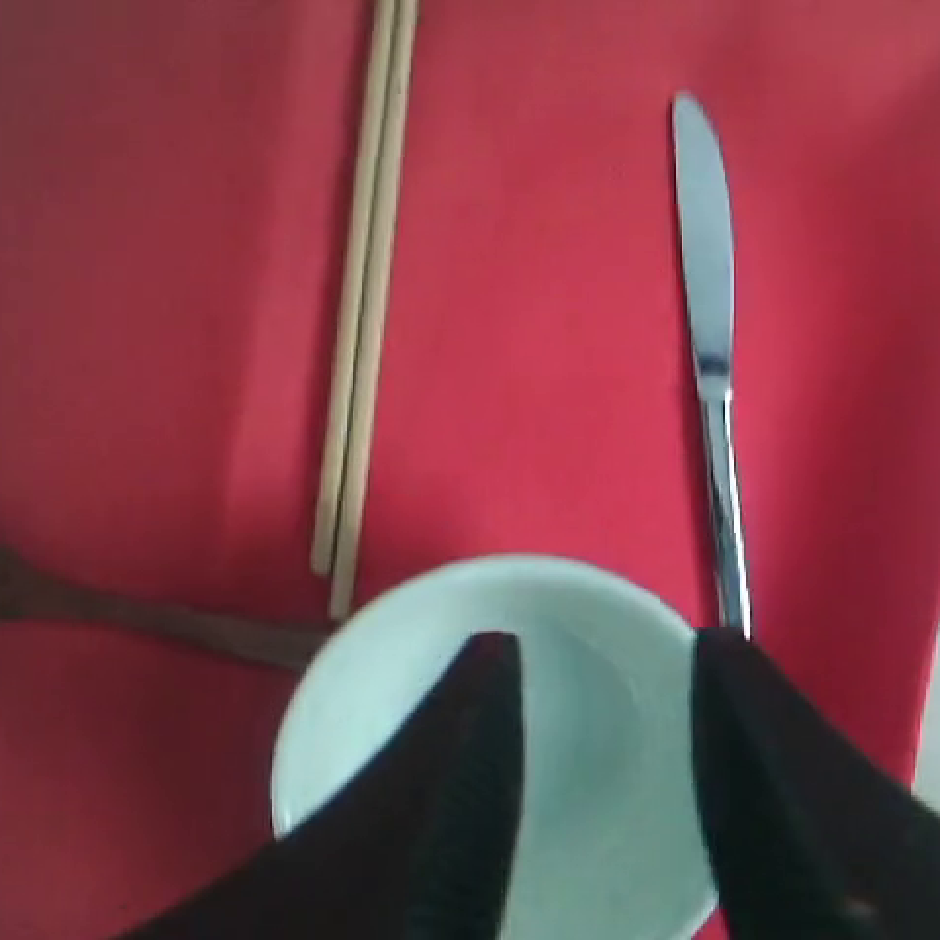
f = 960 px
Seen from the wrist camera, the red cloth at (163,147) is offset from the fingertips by 136mm to the left.
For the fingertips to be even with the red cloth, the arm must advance 223mm.
